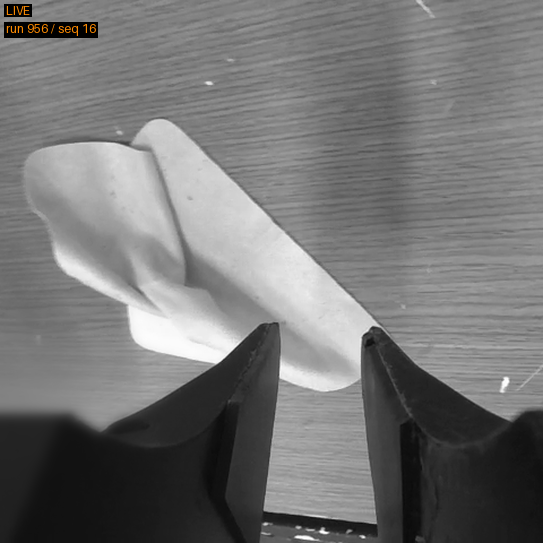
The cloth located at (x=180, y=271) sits 20.5 cm from the camera.
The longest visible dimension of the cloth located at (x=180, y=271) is 15.1 cm.
